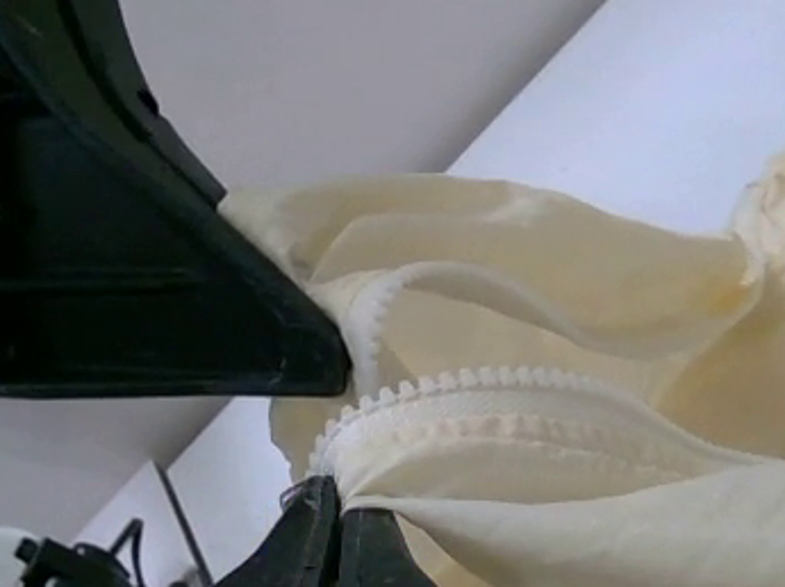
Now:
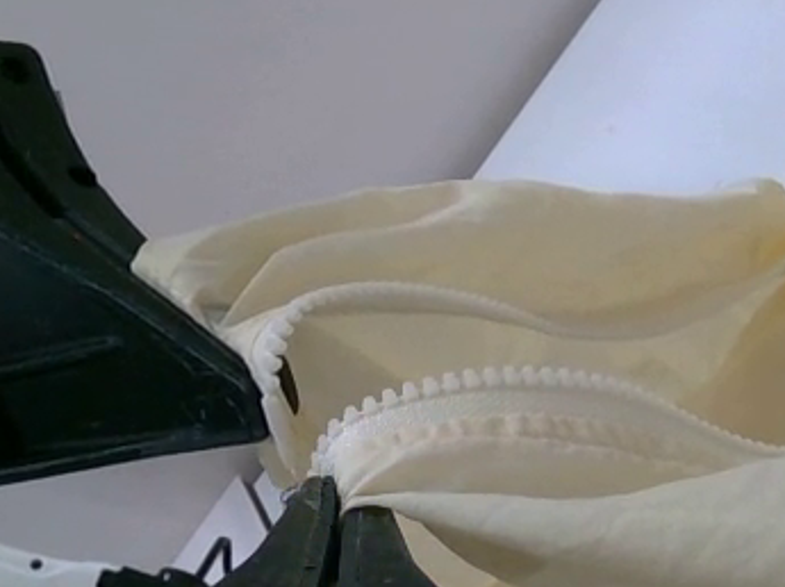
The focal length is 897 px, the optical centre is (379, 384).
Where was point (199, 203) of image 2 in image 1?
hidden
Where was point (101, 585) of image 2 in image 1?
[19, 554]
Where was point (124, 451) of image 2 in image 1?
moved
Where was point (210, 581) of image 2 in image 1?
[123, 560]
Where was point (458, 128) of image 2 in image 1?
[417, 142]
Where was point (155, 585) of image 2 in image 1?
[72, 560]
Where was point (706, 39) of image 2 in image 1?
[663, 95]
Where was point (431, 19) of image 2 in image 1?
[405, 33]
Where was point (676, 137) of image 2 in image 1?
[626, 182]
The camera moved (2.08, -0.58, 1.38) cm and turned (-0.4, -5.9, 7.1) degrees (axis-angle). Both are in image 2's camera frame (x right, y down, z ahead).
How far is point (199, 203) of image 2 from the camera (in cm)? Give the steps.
In image 1: hidden, so can't triangulate
Depth ≈ 77.3 cm
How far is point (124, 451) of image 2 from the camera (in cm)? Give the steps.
In image 1: it moved, so can't triangulate
Depth ≈ 18.6 cm
